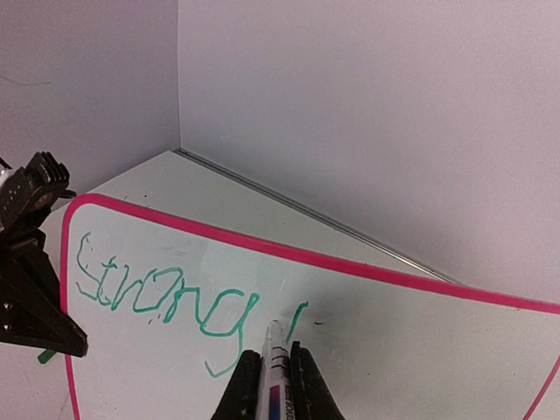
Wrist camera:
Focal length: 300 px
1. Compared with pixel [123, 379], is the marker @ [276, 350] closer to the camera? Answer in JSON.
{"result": true}
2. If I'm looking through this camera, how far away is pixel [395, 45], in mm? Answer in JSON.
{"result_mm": 387}
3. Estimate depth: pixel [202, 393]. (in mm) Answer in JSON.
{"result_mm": 162}
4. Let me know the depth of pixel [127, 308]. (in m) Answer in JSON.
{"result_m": 0.168}
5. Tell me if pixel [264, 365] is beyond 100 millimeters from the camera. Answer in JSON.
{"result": false}
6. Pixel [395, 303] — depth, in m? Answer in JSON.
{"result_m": 0.151}
